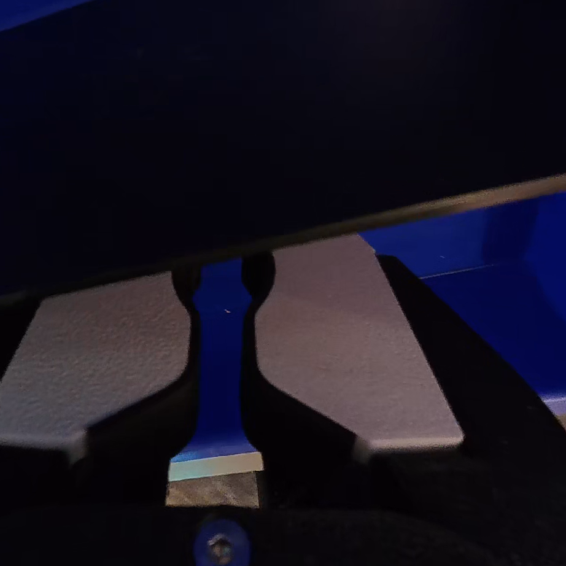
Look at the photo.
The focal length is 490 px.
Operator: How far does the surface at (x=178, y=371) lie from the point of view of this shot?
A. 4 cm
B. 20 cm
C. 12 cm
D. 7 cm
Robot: D
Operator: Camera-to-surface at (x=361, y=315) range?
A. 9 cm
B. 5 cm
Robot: A
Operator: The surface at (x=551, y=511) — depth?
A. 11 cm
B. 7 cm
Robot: B
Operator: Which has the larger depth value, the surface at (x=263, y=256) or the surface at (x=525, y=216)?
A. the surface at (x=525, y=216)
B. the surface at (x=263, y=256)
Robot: A
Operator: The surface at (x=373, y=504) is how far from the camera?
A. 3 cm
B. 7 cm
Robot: B
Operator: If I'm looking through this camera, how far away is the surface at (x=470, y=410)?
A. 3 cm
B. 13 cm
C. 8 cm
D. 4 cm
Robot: C
